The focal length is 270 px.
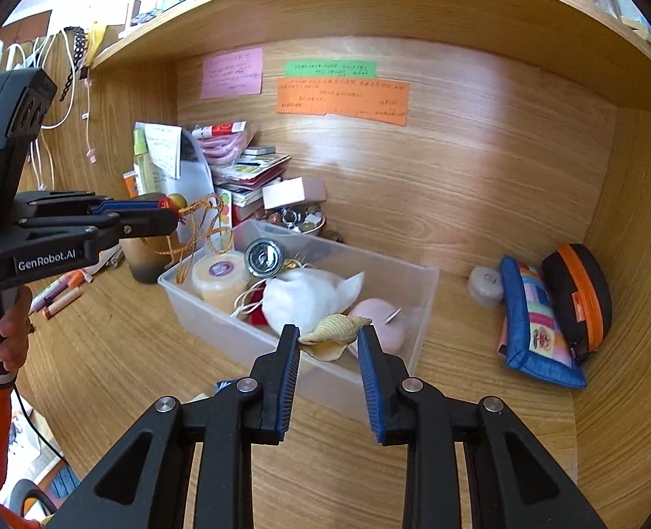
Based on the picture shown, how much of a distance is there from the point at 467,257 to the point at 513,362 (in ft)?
0.673

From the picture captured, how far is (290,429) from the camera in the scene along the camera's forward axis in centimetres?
20.5

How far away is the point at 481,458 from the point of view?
4.8 cm

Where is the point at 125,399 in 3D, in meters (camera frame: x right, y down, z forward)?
(-0.207, 0.139, 0.196)

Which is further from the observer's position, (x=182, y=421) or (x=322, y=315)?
(x=322, y=315)

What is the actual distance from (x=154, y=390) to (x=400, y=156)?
1.399 ft

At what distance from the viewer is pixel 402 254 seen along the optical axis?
432 mm

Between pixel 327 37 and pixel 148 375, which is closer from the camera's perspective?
pixel 148 375

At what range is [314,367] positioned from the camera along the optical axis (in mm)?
185

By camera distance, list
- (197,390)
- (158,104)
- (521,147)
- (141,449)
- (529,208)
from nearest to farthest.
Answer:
(141,449) < (197,390) < (521,147) < (529,208) < (158,104)

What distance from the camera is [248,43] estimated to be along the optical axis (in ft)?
1.081

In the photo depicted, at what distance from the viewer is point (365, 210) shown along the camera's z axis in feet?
1.386

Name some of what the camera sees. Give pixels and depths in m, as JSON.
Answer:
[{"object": "tub", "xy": [219, 275], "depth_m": 0.275}, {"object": "pink round case", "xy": [381, 318], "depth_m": 0.248}, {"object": "blue patchwork pouch", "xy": [536, 327], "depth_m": 0.223}, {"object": "white cloth", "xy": [304, 296], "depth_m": 0.246}, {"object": "metal lid", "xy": [264, 257], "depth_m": 0.271}, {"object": "small round box", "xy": [486, 285], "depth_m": 0.342}]

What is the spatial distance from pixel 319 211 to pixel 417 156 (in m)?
0.175

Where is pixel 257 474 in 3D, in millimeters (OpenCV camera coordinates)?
(-55, 170, 165)

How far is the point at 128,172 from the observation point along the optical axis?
1.294 feet

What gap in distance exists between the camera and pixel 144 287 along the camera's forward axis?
0.343 metres

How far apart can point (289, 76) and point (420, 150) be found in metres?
0.235
